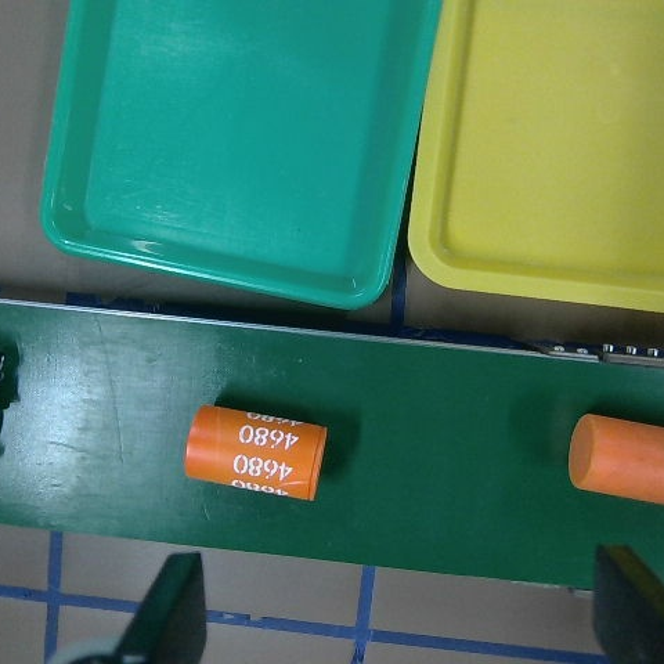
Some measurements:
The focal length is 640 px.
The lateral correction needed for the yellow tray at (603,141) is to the right.
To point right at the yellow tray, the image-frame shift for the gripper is up.
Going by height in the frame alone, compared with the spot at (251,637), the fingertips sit higher.
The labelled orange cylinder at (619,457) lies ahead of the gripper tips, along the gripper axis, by 22 cm.
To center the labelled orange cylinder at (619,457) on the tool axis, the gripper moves 15 cm to the right and 4 cm down.
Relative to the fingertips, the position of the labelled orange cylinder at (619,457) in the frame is higher.
